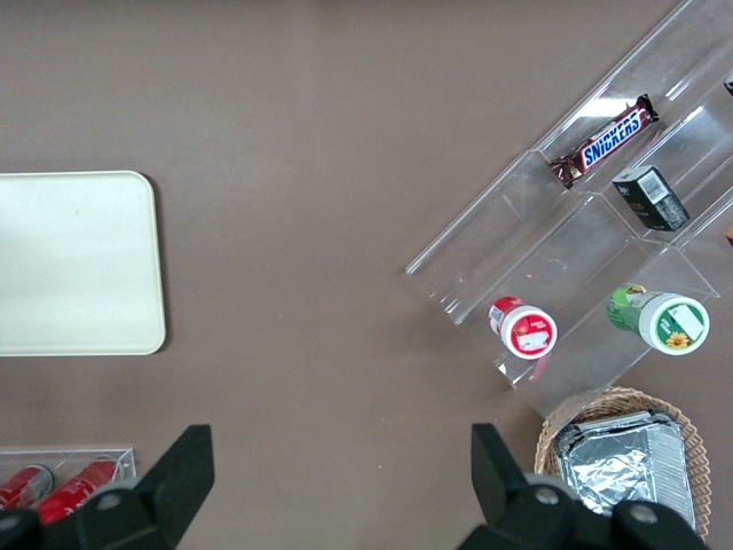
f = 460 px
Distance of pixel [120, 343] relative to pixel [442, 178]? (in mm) 496 mm
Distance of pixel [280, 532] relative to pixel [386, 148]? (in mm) 572 mm
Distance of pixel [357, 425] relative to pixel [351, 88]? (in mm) 456 mm
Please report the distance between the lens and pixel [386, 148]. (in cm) 58.8 cm
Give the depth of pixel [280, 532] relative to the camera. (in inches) 26.5 in
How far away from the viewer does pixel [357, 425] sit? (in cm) 64.5 cm
